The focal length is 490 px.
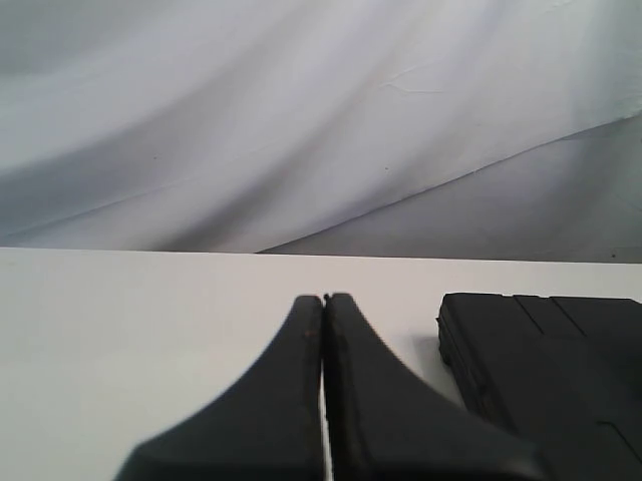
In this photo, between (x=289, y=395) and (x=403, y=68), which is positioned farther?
(x=403, y=68)

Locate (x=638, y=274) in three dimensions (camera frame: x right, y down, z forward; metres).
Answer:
(0.448, 0.078, 0.700)

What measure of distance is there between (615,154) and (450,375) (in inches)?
28.41

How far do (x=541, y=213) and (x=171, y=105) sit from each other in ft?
2.47

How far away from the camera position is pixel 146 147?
0.91 m

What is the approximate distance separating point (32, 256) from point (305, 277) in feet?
1.26

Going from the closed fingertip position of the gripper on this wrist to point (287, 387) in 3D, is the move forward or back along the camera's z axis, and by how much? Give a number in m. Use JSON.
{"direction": "back", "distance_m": 0.045}

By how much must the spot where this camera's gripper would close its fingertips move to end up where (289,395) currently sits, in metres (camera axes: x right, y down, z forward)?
(-0.006, -0.006, -0.047)

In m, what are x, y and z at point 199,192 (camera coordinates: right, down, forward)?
(-0.229, -0.049, 0.942)

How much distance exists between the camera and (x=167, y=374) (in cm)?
46.1

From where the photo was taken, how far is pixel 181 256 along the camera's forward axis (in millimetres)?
706

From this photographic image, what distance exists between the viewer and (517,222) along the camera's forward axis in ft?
3.34

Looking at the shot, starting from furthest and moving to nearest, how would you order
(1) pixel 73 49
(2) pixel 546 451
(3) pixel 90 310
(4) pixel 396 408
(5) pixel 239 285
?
(1) pixel 73 49, (5) pixel 239 285, (3) pixel 90 310, (2) pixel 546 451, (4) pixel 396 408

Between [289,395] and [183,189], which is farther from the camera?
[183,189]

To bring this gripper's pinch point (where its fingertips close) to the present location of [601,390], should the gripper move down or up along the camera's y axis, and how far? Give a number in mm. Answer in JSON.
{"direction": "down", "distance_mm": 97}

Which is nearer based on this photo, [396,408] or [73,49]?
[396,408]

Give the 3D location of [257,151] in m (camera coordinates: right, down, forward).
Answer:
(-0.116, -0.125, 0.923)

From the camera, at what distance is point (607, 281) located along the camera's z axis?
0.68 m

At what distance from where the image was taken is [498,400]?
36.6 cm

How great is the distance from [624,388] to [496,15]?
0.71 m

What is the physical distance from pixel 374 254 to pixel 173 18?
57.8 centimetres

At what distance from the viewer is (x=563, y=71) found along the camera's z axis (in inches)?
36.02

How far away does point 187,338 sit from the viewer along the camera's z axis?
1.698 feet

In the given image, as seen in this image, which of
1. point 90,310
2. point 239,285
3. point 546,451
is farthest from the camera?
point 239,285

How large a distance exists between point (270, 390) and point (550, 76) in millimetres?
990

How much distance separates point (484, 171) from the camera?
975 millimetres

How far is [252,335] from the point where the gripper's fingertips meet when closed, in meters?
0.42
